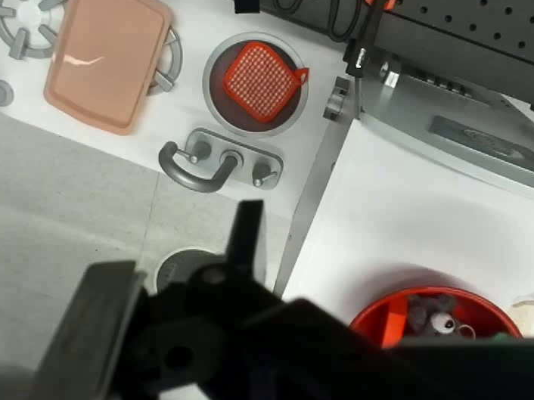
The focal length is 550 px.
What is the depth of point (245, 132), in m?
0.882
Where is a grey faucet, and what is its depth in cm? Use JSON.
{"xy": [200, 184], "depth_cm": 76.1}
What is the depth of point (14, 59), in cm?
87.6
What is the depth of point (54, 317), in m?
1.617
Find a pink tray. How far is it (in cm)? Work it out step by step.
Position in the image: (108, 51)
Opposite edges: (58, 36), (155, 69)
Apparent span = √((155 − 58)² + (69 − 36)²) = 102 px
Real span ≈ 15.4 cm
Depth = focal length × real span / apparent span = 550 × 15.4 / 102 = 83.0 cm
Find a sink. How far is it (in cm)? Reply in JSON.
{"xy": [240, 116], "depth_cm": 88.6}
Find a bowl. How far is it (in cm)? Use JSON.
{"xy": [433, 290], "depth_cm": 45.1}
